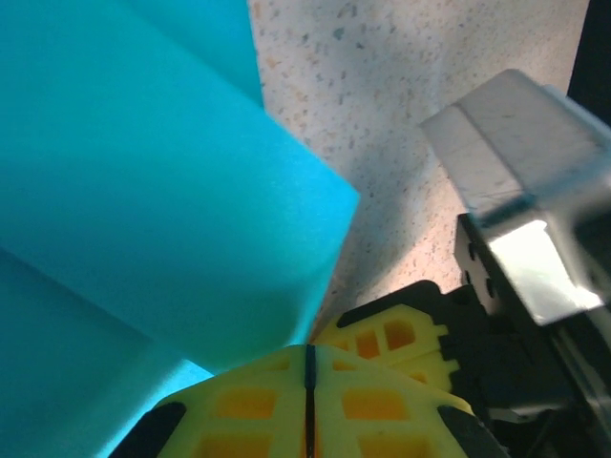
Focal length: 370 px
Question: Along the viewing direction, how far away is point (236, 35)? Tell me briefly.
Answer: Maybe 0.081 metres.

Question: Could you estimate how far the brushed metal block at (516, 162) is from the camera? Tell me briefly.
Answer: It's roughly 0.064 metres from the lens.

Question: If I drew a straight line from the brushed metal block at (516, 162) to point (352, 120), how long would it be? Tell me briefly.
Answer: ~0.068 metres

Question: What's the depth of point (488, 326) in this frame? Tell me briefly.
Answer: Roughly 0.111 metres.

